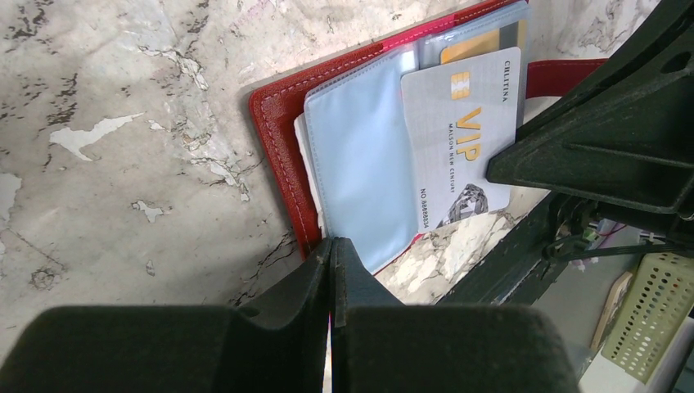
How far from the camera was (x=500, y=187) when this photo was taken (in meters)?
0.191

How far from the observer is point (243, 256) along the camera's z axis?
0.130 meters

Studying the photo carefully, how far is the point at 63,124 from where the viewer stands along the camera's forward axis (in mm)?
86

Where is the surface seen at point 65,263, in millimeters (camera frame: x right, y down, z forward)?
(-78, 17, 95)

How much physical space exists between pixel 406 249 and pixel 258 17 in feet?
0.435

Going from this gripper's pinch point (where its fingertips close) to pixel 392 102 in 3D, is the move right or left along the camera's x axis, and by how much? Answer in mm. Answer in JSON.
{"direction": "right", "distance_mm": 24}

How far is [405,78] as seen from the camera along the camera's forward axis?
0.471ft

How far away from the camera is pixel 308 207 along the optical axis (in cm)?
13.7

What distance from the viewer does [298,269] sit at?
105mm

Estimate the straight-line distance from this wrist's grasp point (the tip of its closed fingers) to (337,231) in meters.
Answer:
0.007

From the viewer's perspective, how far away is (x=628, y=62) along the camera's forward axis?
0.150 meters

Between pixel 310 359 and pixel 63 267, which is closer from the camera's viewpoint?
pixel 310 359

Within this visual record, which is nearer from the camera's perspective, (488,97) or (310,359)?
(310,359)

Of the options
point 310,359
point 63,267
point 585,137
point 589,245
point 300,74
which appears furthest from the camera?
point 589,245

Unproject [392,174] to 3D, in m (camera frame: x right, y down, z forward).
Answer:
(0.019, -0.012, 0.157)

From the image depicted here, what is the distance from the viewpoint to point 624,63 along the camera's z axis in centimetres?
15.2

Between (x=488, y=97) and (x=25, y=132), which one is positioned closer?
(x=25, y=132)

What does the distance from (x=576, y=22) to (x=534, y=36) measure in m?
0.055

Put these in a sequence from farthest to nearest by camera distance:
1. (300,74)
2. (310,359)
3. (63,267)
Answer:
(300,74)
(63,267)
(310,359)

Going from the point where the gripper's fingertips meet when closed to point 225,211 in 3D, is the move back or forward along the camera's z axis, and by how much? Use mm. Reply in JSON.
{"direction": "back", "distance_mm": 29}

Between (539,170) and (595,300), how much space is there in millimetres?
502

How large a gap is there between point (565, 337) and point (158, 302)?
559 mm

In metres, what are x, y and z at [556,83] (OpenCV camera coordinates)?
(0.115, -0.066, 0.197)

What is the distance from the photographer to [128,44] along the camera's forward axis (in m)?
0.089

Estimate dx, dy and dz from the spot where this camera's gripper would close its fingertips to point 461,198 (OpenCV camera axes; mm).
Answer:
(66, -20, 37)

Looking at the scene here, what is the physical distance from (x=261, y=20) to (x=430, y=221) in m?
0.123

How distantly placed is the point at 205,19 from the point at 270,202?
61mm
